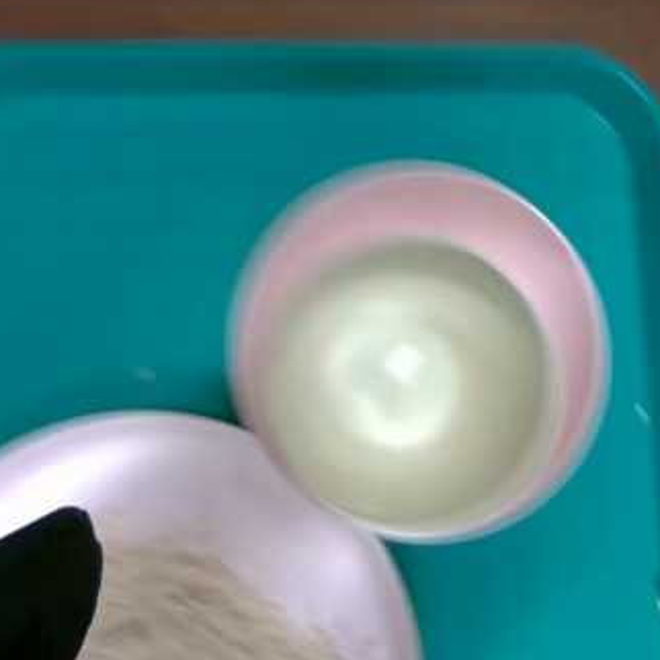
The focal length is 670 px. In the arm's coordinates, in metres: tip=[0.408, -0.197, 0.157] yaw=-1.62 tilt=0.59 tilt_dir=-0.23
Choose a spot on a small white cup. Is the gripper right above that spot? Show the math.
Small white cup: pixel (408, 369)
Spot straight below the gripper: (370, 458)
Gap right in the picture ~ 0.014 m
Gap up in the picture ~ 0.032 m
Picture right, in the arm's axes = (cos(yaw), sin(yaw)) = (cos(-1.62), sin(-1.62)) = (-0.049, -0.999)
Picture up, in the arm's axes = (-sin(yaw), cos(yaw)) = (0.999, -0.049)
Move = gap right * picture right + gap up * picture up = 0.014 * (-0.049, -0.999) + 0.032 * (0.999, -0.049) = (0.031, -0.016) m
Goal = tip + move = (0.408, -0.197) + (0.031, -0.016) = (0.439, -0.213) m
Length of the move = sqrt(0.031**2 + (-0.016)**2) = 0.035 m
Lined up (within 0.02 m)? 0.035 >= 0.02, so no
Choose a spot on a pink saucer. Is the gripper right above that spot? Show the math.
Pink saucer: pixel (576, 300)
Spot straight below the gripper: (370, 458)
Gap right in the picture ~ 0.066 m
Gap up in the picture ~ 0.054 m
Picture right, in the arm's axes = (cos(yaw), sin(yaw)) = (cos(-1.62), sin(-1.62)) = (-0.049, -0.999)
Picture up, in the arm's axes = (-sin(yaw), cos(yaw)) = (0.999, -0.049)
Move = gap right * picture right + gap up * picture up = 0.066 * (-0.049, -0.999) + 0.054 * (0.999, -0.049) = (0.051, -0.069) m
Goal = tip + move = (0.408, -0.197) + (0.051, -0.069) = (0.459, -0.266) m
Length of the move = sqrt(0.051**2 + (-0.069)**2) = 0.086 m
Lined up (within 0.02 m)? 0.086 >= 0.02, so no
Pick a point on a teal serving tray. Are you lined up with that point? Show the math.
Teal serving tray: pixel (70, 185)
Spot straight below the gripper: (370, 458)
Gap right in the picture ~ -0.116 m
Gap up in the picture ~ 0.100 m
Picture right, in the arm's axes = (cos(yaw), sin(yaw)) = (cos(-1.62), sin(-1.62)) = (-0.049, -0.999)
Picture up, in the arm's axes = (-sin(yaw), cos(yaw)) = (0.999, -0.049)
Move = gap right * picture right + gap up * picture up = -0.116 * (-0.049, -0.999) + 0.100 * (0.999, -0.049) = (0.106, 0.111) m
Goal = tip + move = (0.408, -0.197) + (0.106, 0.111) = (0.514, -0.086) m
Length of the move = sqrt(0.106**2 + 0.111**2) = 0.153 m
Lined up (within 0.02 m)? 0.153 >= 0.02, so no
